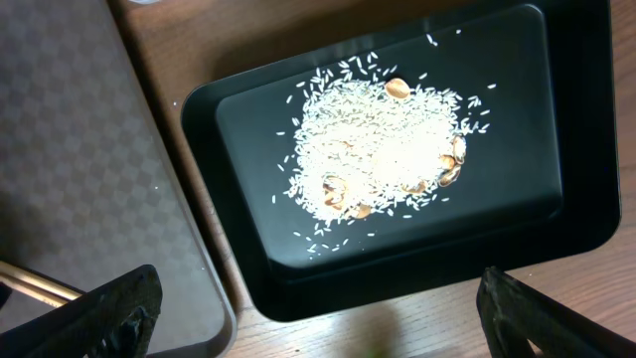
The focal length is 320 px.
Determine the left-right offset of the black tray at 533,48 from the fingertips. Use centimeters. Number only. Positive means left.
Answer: -15.4
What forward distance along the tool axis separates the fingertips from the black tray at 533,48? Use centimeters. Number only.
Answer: 17.4
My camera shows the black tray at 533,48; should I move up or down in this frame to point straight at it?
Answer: up
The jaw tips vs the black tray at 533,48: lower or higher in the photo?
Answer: lower
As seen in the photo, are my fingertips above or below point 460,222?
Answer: below
